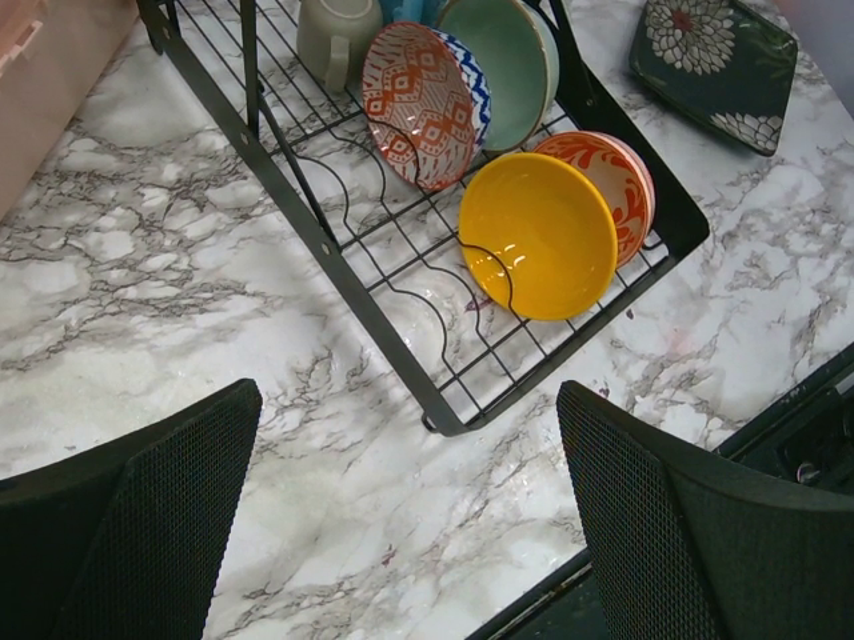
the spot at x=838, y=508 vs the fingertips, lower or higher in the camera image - lower
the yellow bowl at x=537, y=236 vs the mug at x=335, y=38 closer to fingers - the yellow bowl
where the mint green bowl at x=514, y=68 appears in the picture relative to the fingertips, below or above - above
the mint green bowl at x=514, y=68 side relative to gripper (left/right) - right
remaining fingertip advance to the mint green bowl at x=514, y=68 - 320 millimeters
